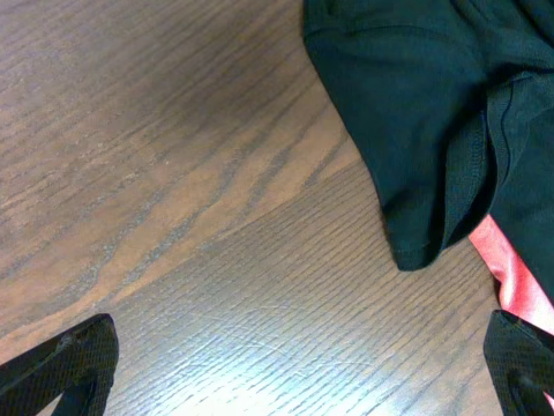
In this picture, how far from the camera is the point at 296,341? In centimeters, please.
Around 24 cm.
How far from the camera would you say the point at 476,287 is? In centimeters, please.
Around 25 cm.
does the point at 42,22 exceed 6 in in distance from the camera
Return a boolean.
True
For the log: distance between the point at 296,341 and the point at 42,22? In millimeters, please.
Around 263 mm.
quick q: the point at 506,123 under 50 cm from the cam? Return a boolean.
True
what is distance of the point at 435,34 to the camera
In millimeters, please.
Around 250 mm.
